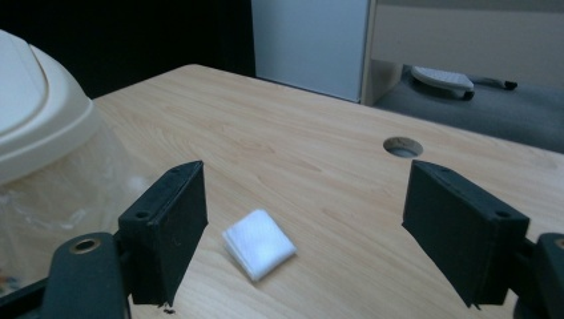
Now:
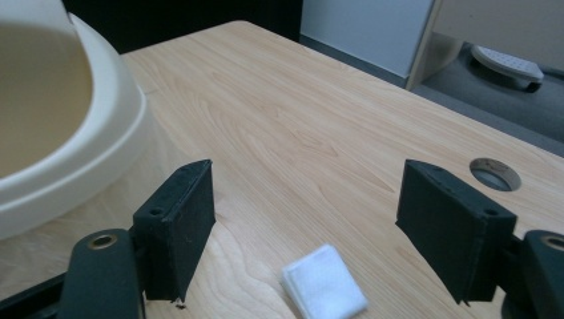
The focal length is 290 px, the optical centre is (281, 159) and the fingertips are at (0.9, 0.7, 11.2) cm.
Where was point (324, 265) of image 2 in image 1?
[257, 224]
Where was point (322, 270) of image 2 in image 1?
[255, 228]
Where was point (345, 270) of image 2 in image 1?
[274, 226]
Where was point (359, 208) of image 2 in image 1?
[292, 186]
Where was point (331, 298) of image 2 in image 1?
[264, 246]
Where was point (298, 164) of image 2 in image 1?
[241, 162]
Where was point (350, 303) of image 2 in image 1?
[280, 249]
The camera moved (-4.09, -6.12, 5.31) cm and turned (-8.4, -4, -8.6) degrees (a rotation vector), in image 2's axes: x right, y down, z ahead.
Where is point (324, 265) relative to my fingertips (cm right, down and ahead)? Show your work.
Same point in image 1: (257, 224)
Lens distortion: small
Corrected for the turn = (257, 224) rotated by (8.4, 4, 8.6) degrees = (271, 178)
Shift in y = 178 - 265 = -87 px
Pixels from centre = 178 - 159 = 19 px
Depth = (focal length * move down - pixels from centre * move ahead) / shift = (290 * (-6.12) - 19 * 5.31) / (-87) = (-1774.8 - 100.89) / (-87) = -1875.69 / (-87) = 21.6 cm
Right of the camera = (x - centre x) * depth / focal length = (324 - 281) * 21.6 / 290 = 3.2 cm
Down from the camera = (y - centre y) * depth / focal length = (265 - 159) * 21.6 / 290 = 7.9 cm
Offset = (right, down, depth) - fingertips = (3.2, 7.9, 21.6) - (0.9, 0.7, 11.2) = (2.3, 7.2, 10.4) cm
Between the fingers? no
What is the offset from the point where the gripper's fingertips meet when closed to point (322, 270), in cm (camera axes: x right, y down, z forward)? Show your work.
Same point in image 1: (255, 228)
Lens distortion: small
Corrected for the turn = (255, 228) rotated by (8.4, 4, 8.6) degrees = (269, 181)
Shift in y = 181 - 270 = -89 px
Pixels from centre = 181 - 159 = 22 px
Depth = (focal length * move down - pixels from centre * move ahead) / shift = (290 * (-6.12) - 22 * 5.31) / (-89) = (-1774.8 - 116.82) / (-89) = -1891.62 / (-89) = 21.3 cm
Right of the camera = (x - centre x) * depth / focal length = (322 - 281) * 21.3 / 290 = 3.0 cm
Down from the camera = (y - centre y) * depth / focal length = (270 - 159) * 21.3 / 290 = 8.2 cm
Offset = (right, down, depth) - fingertips = (3.0, 8.2, 21.3) - (0.9, 0.7, 11.2) = (2.1, 7.5, 10.1) cm
Between the fingers? no
